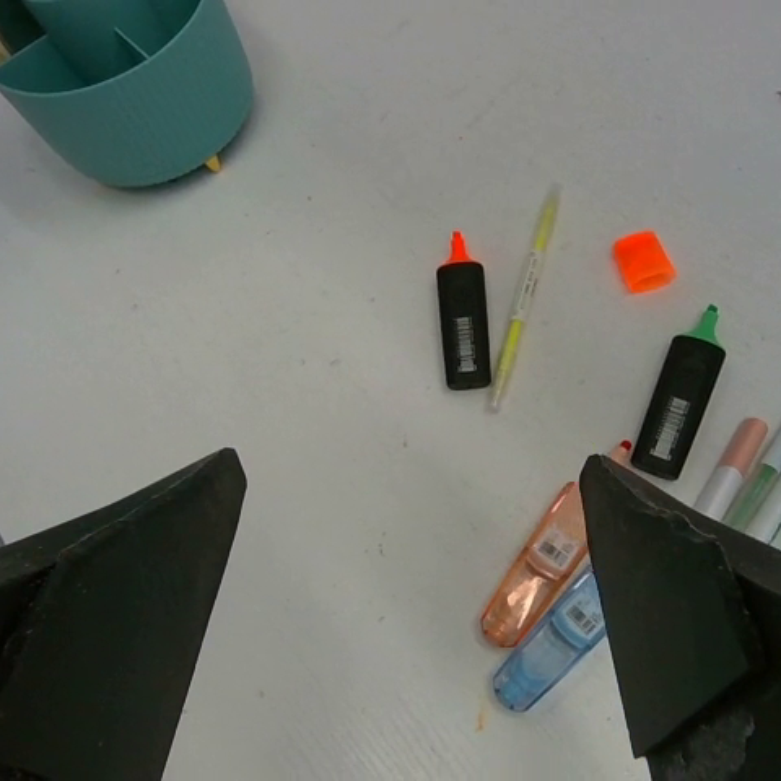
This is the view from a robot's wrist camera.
**Would you need to slide right to line up with the yellow-capped pen at 545,223? Write 1 for yes and 0 for no.**
1

